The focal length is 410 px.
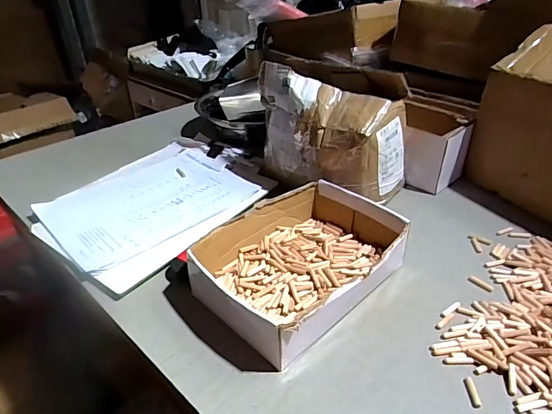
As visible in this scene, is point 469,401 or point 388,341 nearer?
point 469,401

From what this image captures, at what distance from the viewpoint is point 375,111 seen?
565mm

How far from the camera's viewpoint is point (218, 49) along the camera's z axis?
4.851 feet

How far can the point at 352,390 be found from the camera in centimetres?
38.9

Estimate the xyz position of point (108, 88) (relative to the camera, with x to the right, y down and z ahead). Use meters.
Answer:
(-1.049, -0.740, 2.535)

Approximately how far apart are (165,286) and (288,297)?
15.6cm

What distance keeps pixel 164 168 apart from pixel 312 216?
0.30 meters

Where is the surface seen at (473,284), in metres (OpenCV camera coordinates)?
(0.246, 0.096, 0.506)

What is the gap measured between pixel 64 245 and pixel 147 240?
112mm

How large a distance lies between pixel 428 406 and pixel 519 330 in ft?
0.44

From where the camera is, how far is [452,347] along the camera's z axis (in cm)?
42.1

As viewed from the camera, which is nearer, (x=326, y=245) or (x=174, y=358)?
(x=174, y=358)

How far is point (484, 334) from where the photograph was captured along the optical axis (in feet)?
1.40

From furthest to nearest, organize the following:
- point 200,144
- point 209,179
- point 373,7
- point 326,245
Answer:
point 373,7
point 200,144
point 209,179
point 326,245

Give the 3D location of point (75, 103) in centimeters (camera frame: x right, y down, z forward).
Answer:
(-117.5, -60.9, 237.4)

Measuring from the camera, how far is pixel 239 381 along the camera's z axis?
397mm

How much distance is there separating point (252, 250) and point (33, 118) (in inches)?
67.47

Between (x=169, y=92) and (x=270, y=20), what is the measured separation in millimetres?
545

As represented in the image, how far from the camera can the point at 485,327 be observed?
431 mm

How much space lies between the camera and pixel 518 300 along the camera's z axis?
0.47 metres

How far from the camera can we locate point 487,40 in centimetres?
76.2

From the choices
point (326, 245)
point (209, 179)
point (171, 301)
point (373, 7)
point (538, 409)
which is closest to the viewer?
point (538, 409)

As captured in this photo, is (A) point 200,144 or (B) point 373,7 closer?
(A) point 200,144
